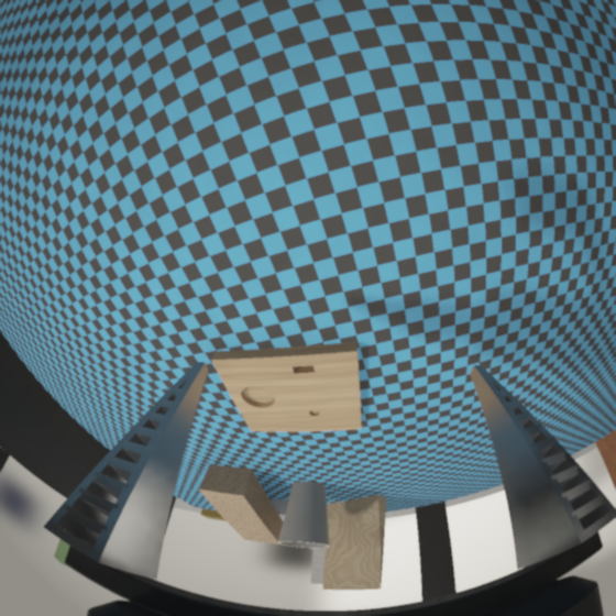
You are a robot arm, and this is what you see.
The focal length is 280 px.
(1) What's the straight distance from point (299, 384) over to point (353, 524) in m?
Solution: 0.32 meters.
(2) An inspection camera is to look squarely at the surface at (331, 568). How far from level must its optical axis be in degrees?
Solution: 0°.
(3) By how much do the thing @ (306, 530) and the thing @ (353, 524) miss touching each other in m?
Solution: 0.06 meters.
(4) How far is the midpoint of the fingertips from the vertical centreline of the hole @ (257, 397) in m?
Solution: 0.11 meters.
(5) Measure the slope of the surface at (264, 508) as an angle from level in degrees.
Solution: 90°.
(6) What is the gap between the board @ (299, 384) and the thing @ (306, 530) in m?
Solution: 0.15 meters.
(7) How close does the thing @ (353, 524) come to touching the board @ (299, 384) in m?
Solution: 0.23 meters.
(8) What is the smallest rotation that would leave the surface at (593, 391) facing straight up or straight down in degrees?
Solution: 0°.
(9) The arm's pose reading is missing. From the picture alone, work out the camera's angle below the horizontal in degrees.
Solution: 56°.
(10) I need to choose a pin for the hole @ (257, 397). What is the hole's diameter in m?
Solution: 0.03 meters.
